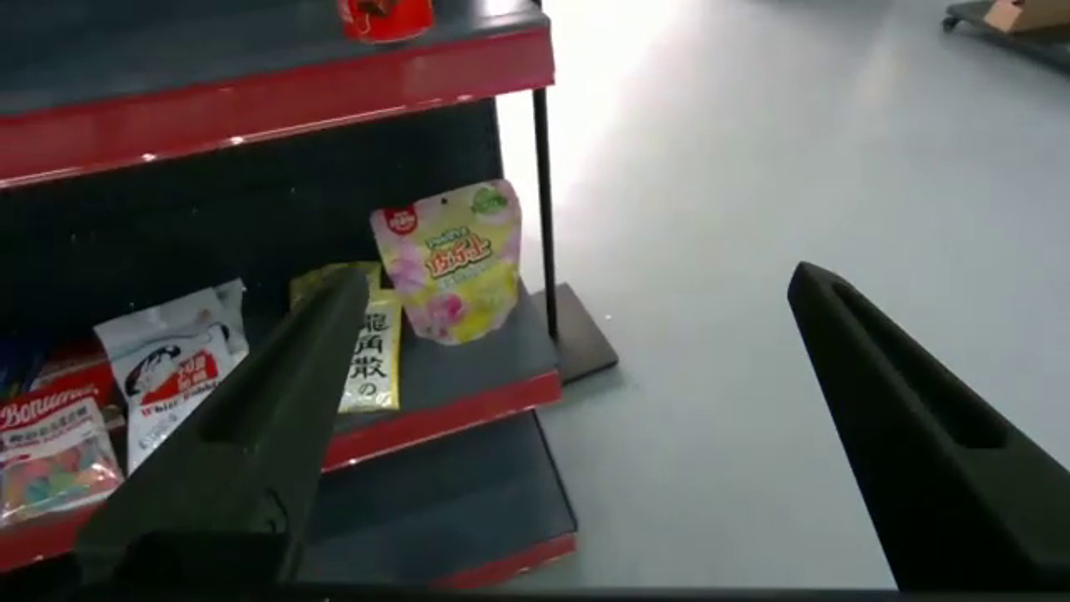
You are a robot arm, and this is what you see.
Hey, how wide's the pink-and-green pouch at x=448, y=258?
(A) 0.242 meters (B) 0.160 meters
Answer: (B)
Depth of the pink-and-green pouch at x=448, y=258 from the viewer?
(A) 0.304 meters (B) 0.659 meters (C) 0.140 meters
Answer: (B)
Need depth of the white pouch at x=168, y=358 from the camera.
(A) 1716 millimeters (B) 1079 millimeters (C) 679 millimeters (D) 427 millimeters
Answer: (C)
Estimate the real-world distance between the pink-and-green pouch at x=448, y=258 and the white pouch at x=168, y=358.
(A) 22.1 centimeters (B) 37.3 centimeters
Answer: (B)
